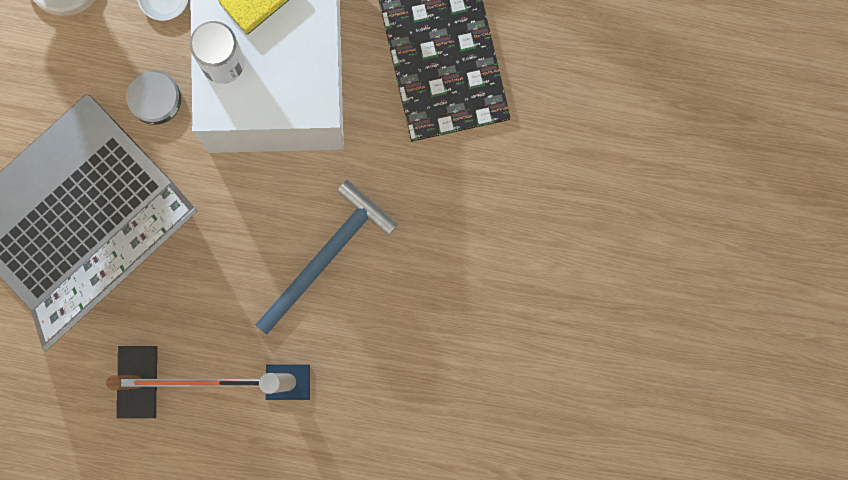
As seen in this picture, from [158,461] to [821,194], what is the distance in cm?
116.3

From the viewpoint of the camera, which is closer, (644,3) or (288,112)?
(288,112)

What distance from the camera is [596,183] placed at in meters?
2.282

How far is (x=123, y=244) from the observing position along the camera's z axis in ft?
7.114

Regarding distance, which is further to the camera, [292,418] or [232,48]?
[292,418]

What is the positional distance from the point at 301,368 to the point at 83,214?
431mm

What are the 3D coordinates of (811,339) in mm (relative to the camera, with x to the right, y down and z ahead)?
(632, 162, 2267)

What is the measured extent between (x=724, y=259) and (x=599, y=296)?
0.215 metres

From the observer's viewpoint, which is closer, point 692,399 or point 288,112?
point 288,112

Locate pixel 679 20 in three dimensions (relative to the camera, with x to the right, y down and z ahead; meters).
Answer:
(0.425, -0.365, 2.313)

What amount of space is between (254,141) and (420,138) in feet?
0.920

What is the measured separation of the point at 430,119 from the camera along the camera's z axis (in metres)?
2.268

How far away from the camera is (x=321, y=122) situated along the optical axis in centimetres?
207.4

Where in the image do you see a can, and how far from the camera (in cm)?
(217, 52), 195.6 cm

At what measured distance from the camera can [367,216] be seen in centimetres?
224.5

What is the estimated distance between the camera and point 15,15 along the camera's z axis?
2.282m

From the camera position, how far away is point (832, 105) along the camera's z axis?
2.306 meters

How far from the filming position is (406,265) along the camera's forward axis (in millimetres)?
2260

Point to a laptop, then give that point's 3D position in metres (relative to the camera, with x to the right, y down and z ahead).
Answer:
[81,216], at (-0.552, -0.038, 2.240)
